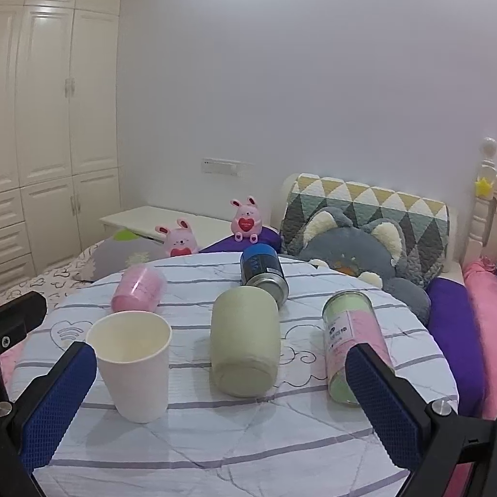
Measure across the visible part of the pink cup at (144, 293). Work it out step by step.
Physical span ≈ 5.8 cm
Edge pixels: (119, 283), (160, 300)
Span in the image = sqrt((160 - 119)^2 + (300 - 283)^2) = 44 px
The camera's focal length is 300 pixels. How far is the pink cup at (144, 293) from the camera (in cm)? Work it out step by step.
Distance from the camera = focal length * physical span / span in the image = 300 * 5.8 / 44 = 39.5 cm
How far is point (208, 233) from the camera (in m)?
1.472
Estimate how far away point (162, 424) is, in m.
0.239
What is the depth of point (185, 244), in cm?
81.3
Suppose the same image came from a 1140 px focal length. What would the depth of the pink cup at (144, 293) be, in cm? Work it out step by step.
Distance from the camera = focal length * physical span / span in the image = 1140 * 5.8 / 44 = 150.3 cm
